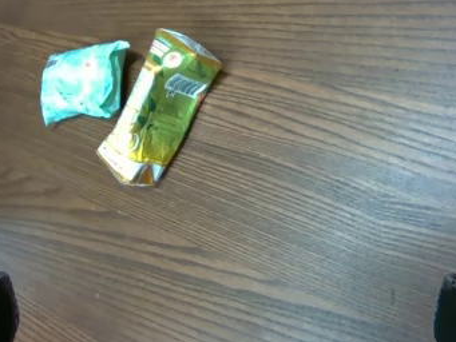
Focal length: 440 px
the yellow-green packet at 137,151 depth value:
36.6 cm.
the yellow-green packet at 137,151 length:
13.5 cm.
